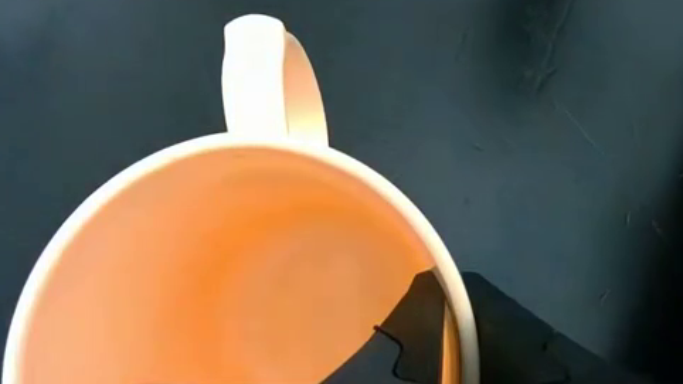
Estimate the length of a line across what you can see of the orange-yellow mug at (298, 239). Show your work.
Actual size ≈ 7.7 cm
Opposite edges: (49, 241), (439, 239)
Apparent size = √((439 - 49)² + (241 - 239)²) = 390 px
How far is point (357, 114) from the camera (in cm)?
19.2
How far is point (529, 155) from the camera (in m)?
0.196
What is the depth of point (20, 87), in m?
0.183
